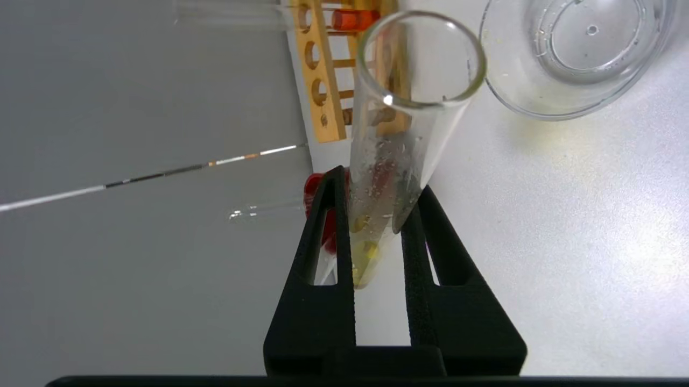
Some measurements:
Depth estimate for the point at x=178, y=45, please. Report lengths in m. The point at x=178, y=45 sits about 0.419 m away.
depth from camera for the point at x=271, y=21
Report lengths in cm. I'd say 47.5 cm.
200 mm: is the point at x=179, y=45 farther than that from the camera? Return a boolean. True
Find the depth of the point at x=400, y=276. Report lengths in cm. Close to 41.0 cm.
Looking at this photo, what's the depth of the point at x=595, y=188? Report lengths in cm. Roughly 21.6 cm from the viewpoint.
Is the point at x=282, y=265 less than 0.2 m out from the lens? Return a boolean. False
